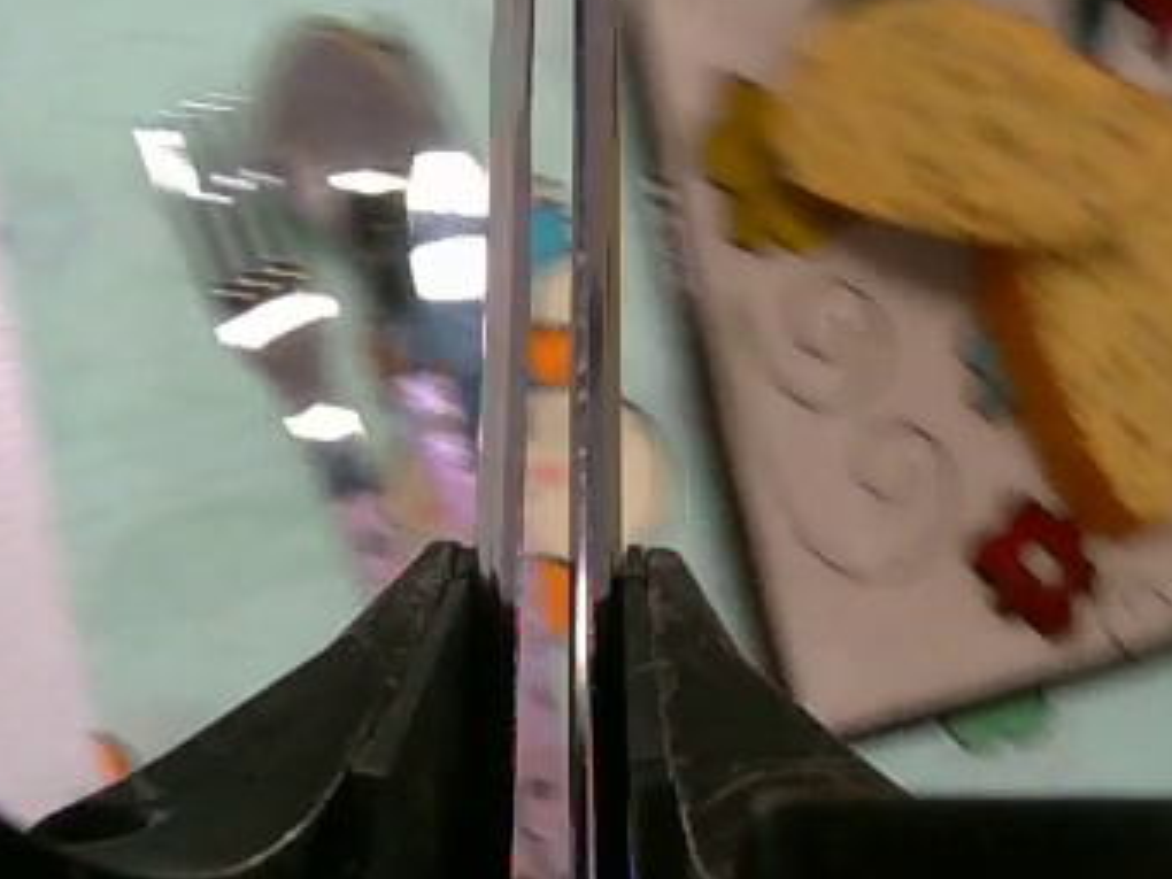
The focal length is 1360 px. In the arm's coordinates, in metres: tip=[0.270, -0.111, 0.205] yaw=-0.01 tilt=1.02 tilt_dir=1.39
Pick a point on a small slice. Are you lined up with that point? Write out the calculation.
Small slice: pixel (946, 118)
Going straight down, the gripper lands at: (383, 581)
Gap right in the picture ≈ 0.132 m
Gap up in the picture ≈ 0.113 m
Picture right, in the arm's axes = (cos(yaw), sin(yaw)) = (cos(-0.01), sin(-0.01)) = (1.000, -0.010)
Picture up, in the arm's axes = (-sin(yaw), cos(yaw)) = (0.010, 1.000)
Move = gap right × picture right + gap up × picture up = 0.132 × (1.000, -0.010) + 0.113 × (0.010, 1.000) = (0.133, 0.112) m
New position = tip + move = (0.270, -0.111) + (0.133, 0.112) = (0.403, 0.001) m
Length of the move = √(0.133² + 0.112²) = 0.174 m
Lined up (within 0.02 m)? 0.174 ≥ 0.02, so no
